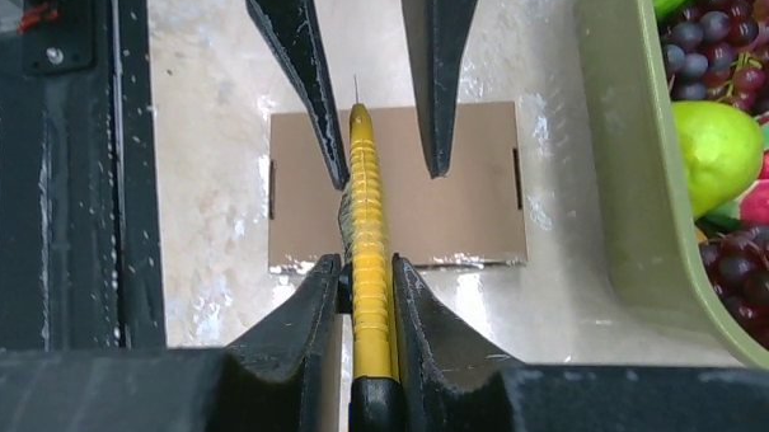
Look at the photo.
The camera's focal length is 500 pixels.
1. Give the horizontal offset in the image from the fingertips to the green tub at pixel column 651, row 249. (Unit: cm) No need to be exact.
Approximately 16 centimetres right.
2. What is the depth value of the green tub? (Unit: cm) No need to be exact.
Estimated at 29 centimetres.
